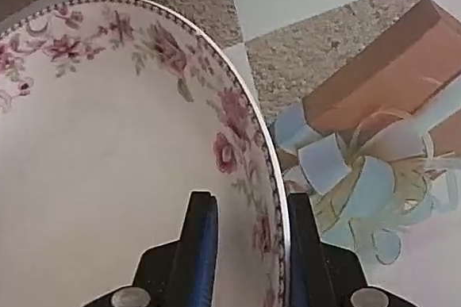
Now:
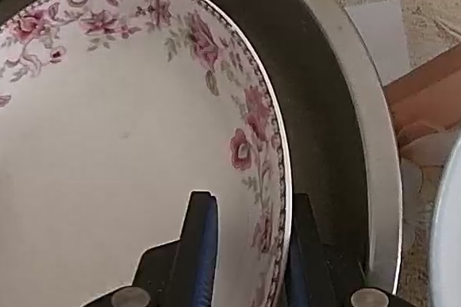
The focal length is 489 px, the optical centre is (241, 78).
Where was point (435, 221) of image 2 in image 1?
out of view
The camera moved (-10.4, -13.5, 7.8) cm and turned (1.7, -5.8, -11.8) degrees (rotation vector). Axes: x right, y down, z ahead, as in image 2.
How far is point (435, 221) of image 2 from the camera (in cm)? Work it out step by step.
Same point in image 1: out of view, so can't triangulate
Depth ≈ 10.8 cm
